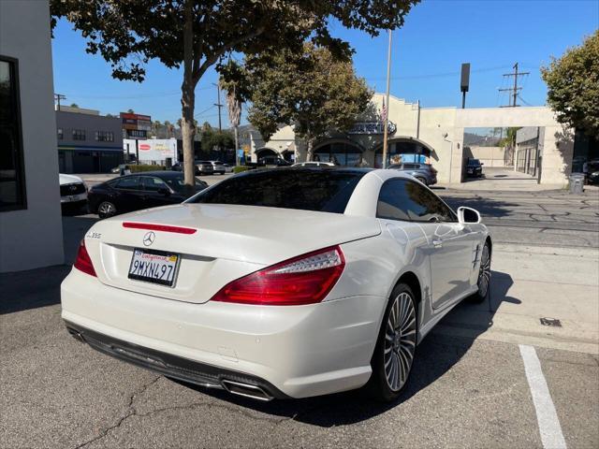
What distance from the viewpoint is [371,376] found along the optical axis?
2951 mm

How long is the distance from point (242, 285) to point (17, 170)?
17.8ft

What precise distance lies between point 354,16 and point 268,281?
8909mm

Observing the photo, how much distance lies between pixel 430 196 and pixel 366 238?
1.95 metres

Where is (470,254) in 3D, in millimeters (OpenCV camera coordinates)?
(1696, 302, 4758)

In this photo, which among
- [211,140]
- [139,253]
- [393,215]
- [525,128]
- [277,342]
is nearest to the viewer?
[277,342]

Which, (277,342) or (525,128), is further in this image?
(525,128)

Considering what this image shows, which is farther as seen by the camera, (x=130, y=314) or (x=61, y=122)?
(x=61, y=122)

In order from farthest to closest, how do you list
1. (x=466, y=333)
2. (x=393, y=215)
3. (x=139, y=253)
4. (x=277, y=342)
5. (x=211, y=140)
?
1. (x=211, y=140)
2. (x=466, y=333)
3. (x=393, y=215)
4. (x=139, y=253)
5. (x=277, y=342)

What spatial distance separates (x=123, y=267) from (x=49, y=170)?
15.4ft

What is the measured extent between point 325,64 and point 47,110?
98.1ft

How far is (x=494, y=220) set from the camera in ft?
45.4

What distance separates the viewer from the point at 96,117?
5722 centimetres

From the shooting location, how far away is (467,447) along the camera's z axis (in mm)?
2754

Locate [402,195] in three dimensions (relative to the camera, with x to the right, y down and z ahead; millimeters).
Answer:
(869, -248, 4027)

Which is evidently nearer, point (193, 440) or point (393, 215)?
point (193, 440)

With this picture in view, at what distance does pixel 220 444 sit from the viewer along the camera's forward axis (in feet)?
8.92

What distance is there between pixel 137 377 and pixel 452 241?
2.81m

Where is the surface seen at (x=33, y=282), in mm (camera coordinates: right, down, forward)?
(-3367, 740, 6059)

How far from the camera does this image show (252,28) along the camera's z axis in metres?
9.01

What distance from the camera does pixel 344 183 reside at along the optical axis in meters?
3.63

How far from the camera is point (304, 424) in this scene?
9.73ft

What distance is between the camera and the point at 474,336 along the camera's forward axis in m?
4.61
